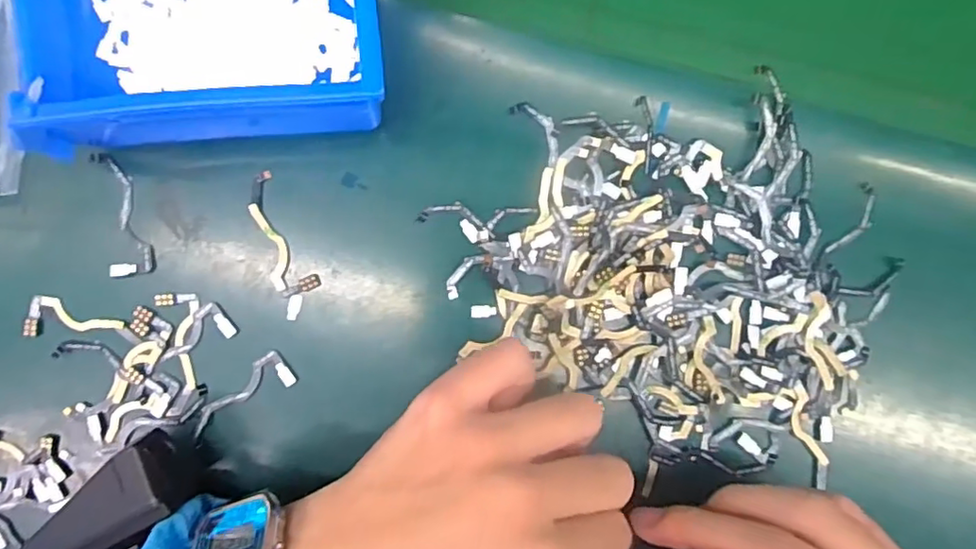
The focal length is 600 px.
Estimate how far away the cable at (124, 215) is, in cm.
25.7
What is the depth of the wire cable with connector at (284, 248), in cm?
25.6
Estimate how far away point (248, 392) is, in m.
0.258
